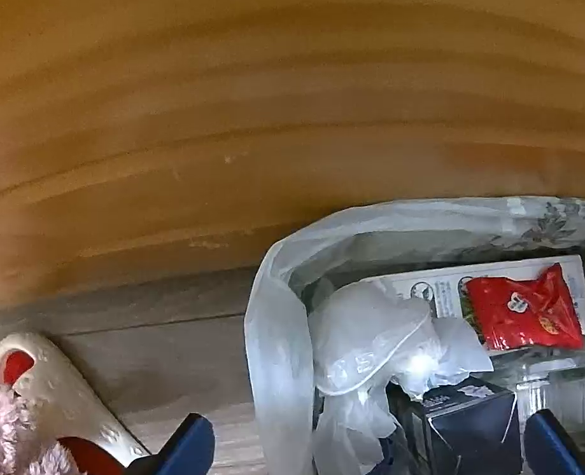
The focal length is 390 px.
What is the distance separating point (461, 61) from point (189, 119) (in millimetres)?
68

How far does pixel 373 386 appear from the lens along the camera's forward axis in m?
0.227

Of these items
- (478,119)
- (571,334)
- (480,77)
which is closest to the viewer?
(480,77)

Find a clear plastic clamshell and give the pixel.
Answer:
(557, 395)

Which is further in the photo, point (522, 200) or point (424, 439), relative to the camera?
point (424, 439)

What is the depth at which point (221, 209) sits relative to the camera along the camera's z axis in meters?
0.167

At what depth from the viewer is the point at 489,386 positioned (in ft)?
0.684

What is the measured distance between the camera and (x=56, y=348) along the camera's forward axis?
346mm

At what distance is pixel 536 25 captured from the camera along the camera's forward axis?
0.209ft

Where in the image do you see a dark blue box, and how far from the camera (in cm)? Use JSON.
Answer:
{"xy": [468, 446], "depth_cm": 18.7}

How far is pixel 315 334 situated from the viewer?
22.6 cm

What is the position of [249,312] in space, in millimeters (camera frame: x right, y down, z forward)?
(-18, 30, 157)

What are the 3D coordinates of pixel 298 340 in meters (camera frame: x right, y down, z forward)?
(0.002, 0.047, 0.175)

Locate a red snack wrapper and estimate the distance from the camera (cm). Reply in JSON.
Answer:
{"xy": [525, 306], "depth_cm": 24.7}

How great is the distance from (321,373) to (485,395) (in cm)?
10.1

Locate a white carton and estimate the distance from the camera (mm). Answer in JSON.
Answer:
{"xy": [436, 287], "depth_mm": 261}

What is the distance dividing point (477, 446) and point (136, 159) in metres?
0.226

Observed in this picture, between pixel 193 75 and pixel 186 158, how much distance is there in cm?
4.0

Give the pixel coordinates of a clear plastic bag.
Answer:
[276,389]

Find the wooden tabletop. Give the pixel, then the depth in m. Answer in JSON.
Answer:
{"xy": [308, 102], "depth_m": 0.097}

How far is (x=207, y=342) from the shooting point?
351 mm

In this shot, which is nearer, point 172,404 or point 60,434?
point 60,434

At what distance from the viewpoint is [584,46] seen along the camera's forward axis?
0.218ft
